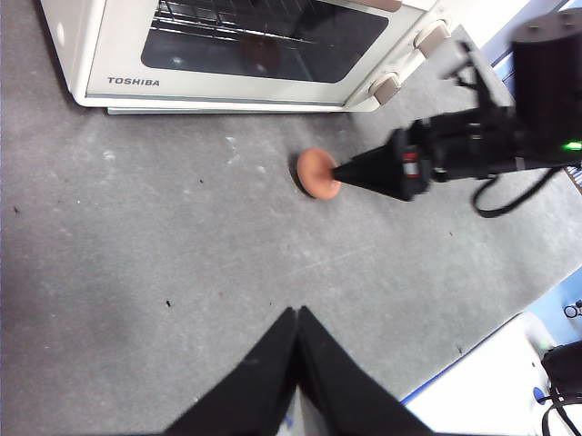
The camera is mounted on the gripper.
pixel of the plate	No plate in view
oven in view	True
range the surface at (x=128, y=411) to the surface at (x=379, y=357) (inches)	9.0
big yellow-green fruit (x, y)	Not found
